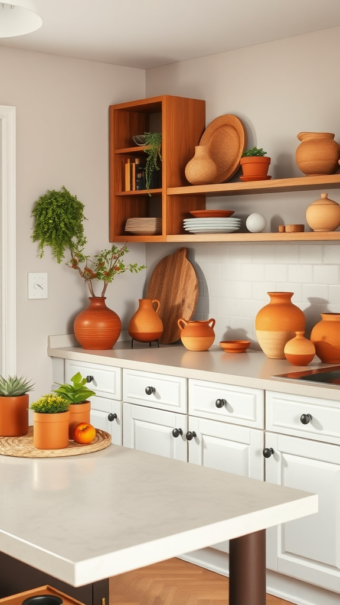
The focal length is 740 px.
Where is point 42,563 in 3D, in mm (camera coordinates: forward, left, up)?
(1328, 227, -467)

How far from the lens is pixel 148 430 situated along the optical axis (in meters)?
3.71

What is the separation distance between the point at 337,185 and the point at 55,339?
1820 millimetres

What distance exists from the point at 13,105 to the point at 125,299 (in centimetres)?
134

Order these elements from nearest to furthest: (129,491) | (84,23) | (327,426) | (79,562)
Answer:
(79,562), (129,491), (327,426), (84,23)

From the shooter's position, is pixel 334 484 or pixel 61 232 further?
pixel 61 232

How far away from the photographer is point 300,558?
10.1 feet

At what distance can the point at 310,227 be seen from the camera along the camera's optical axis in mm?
3543

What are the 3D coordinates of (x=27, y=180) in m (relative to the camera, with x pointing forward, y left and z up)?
(4.12, 0.79, 0.68)

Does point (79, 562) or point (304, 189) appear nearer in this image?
point (79, 562)

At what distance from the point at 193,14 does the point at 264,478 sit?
2.13 m

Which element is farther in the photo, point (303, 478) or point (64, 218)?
point (64, 218)

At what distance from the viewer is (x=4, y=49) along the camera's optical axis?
3980mm

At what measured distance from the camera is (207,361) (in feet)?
12.0

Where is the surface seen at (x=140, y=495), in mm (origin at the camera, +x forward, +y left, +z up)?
(1650, 65, -428)

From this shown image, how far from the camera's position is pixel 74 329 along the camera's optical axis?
13.9 ft

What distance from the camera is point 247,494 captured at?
5.49 ft

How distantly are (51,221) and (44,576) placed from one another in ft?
7.98

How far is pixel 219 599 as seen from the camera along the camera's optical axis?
3205 millimetres

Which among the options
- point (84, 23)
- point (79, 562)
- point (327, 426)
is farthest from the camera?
point (84, 23)

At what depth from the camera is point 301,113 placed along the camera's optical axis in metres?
3.78

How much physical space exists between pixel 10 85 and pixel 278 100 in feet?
4.73

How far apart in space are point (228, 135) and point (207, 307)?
986 mm
